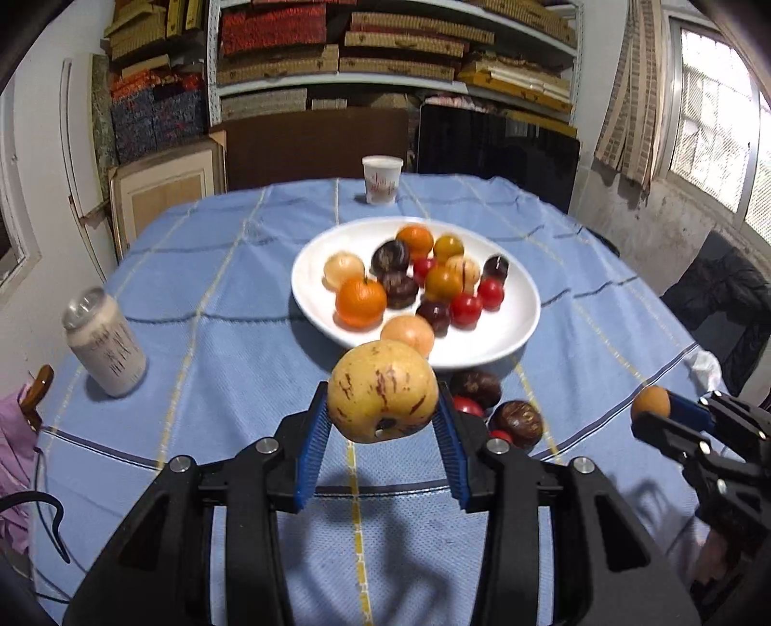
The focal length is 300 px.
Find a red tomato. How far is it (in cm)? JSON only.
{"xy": [491, 288], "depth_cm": 28.9}
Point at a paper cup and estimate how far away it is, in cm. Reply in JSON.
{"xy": [381, 170], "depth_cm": 46.0}
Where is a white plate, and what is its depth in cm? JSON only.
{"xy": [501, 331], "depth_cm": 27.2}
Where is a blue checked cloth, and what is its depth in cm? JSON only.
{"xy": [202, 290], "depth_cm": 30.9}
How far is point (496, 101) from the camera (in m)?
1.165
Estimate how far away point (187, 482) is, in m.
0.056
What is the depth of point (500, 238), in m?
0.450
